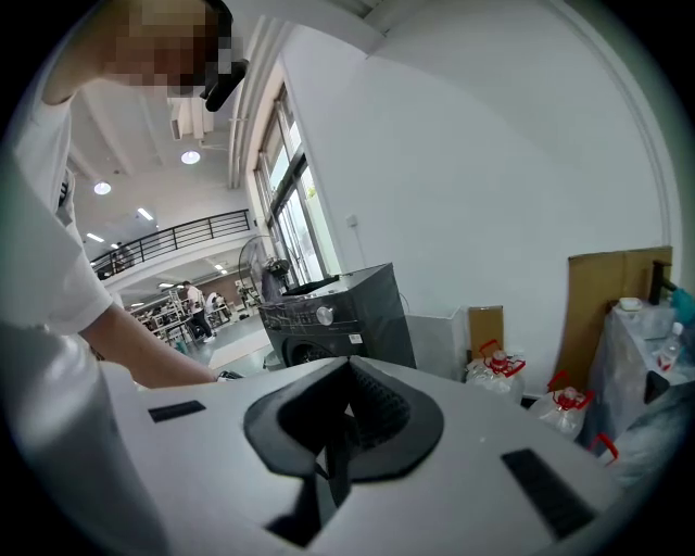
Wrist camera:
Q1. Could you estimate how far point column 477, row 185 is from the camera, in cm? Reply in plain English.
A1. Point column 477, row 185 is at a depth of 62.1 cm.

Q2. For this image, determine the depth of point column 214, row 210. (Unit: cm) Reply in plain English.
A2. The range from the camera to point column 214, row 210 is 401.2 cm.

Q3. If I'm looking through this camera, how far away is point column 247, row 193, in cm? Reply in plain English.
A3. In this image, the depth of point column 247, row 193 is roughly 418.3 cm.

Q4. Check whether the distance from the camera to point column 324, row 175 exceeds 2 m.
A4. No.

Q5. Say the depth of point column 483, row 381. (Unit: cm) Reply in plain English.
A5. Point column 483, row 381 is at a depth of 48.1 cm.

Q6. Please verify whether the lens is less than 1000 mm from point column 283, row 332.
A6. Yes.

